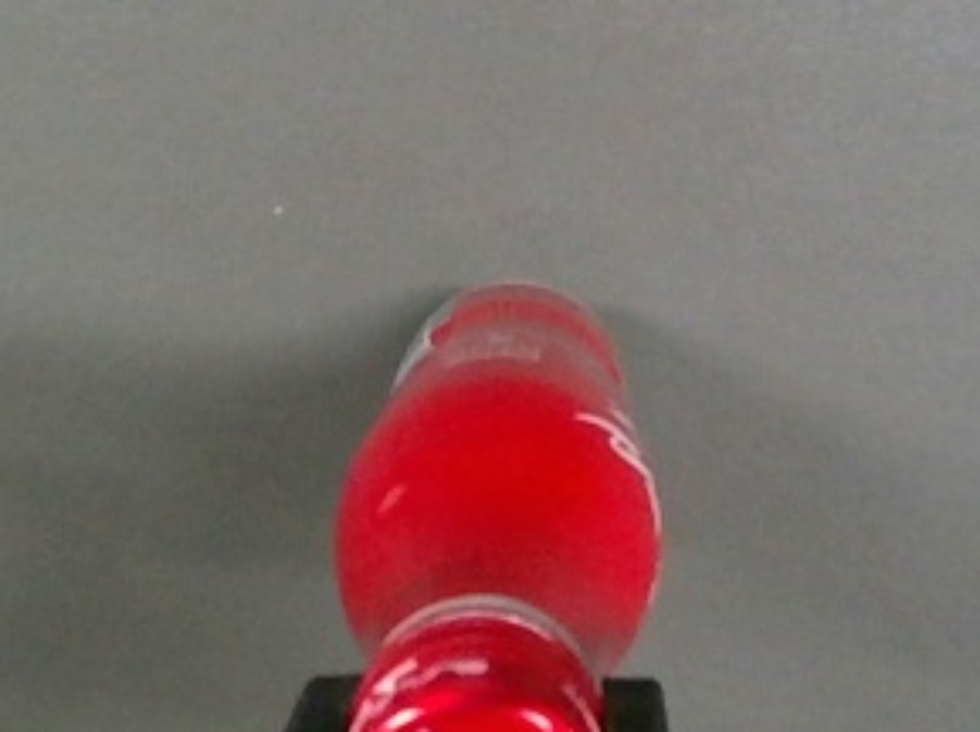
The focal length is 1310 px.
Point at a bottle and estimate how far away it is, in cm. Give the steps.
Pixel: (500, 520)
Endpoints: (344, 599), (649, 599)
Size in the image = 649 − 344 = 305 px
Real size ≈ 4.2 cm
Depth = focal length × real size ÷ size in the image = 1310 × 4.2 ÷ 305 = 18.0 cm
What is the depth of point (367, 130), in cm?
33.3
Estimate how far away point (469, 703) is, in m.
0.123
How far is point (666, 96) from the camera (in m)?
0.333
